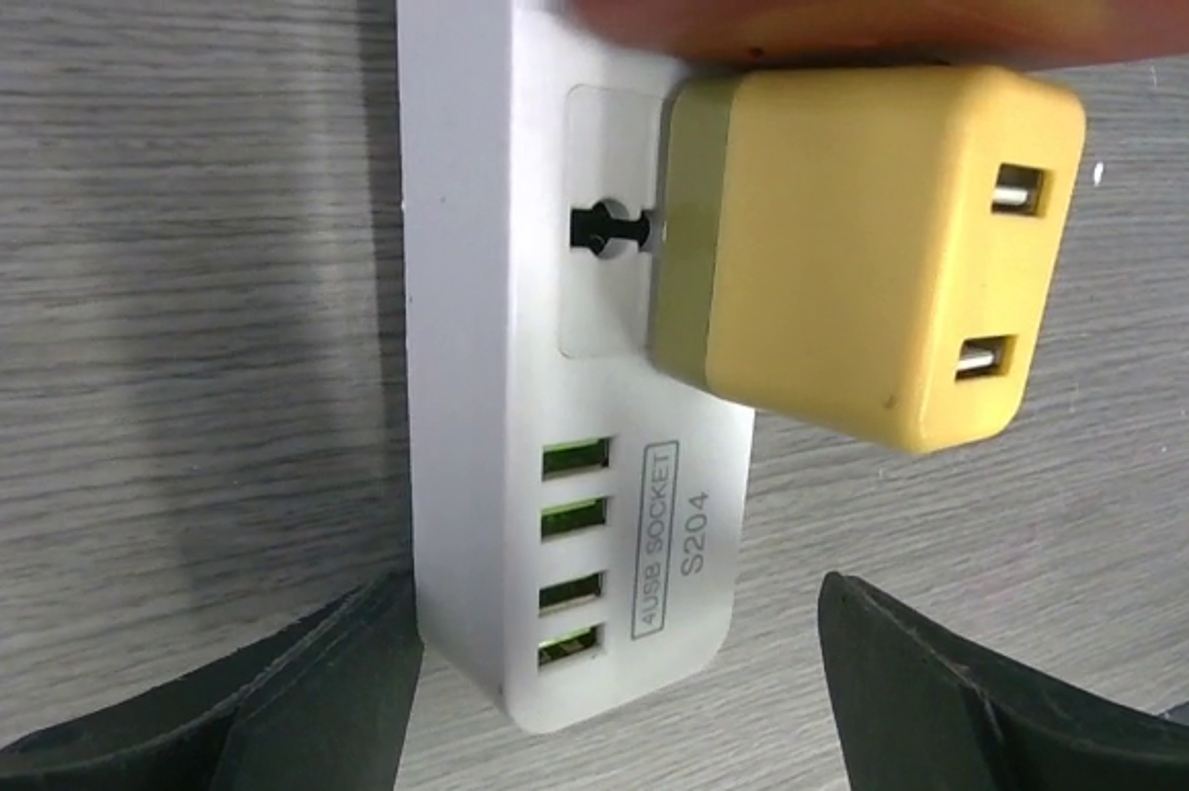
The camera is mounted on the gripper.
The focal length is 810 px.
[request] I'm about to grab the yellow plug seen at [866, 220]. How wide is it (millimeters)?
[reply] Around 47 millimeters.
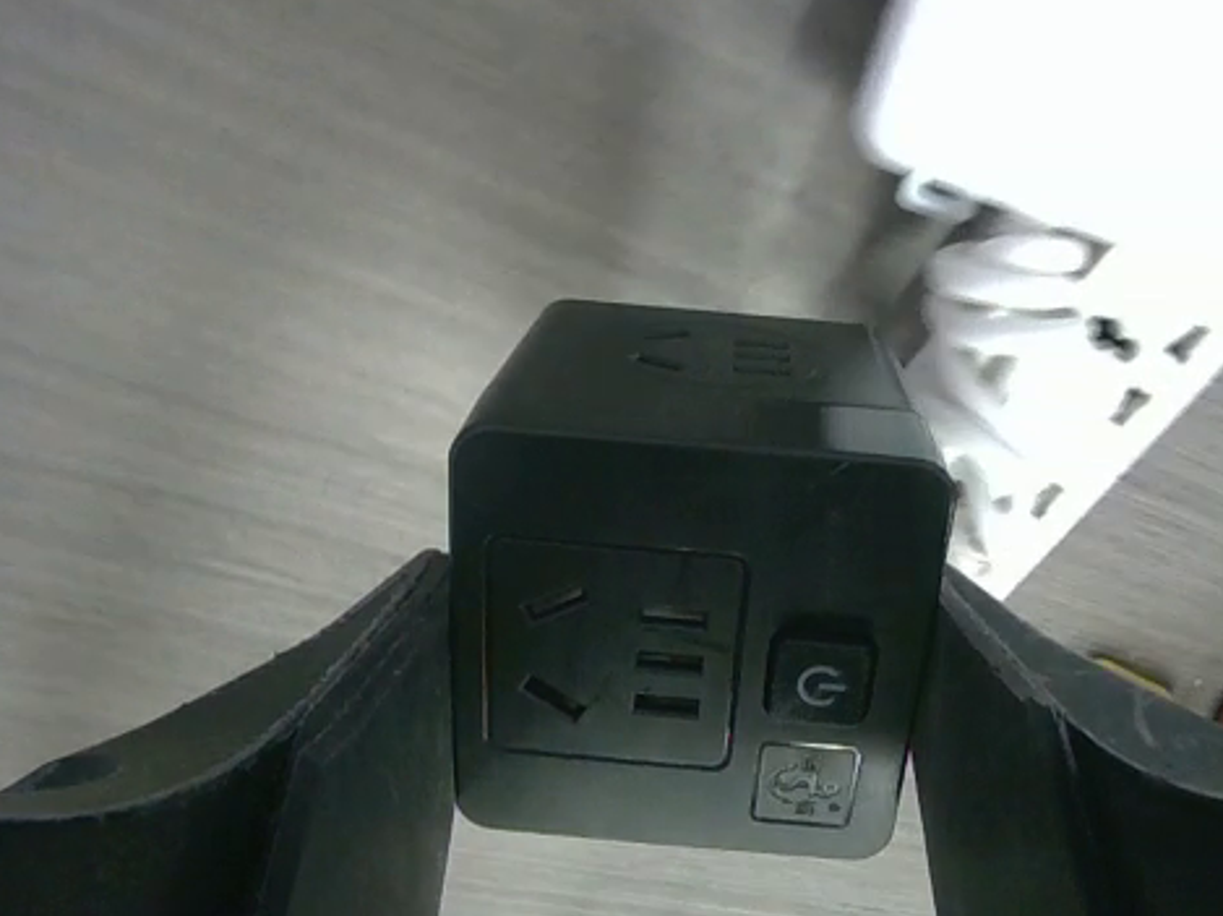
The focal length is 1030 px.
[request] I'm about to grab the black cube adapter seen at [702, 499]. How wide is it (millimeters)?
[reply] Around 57 millimeters.
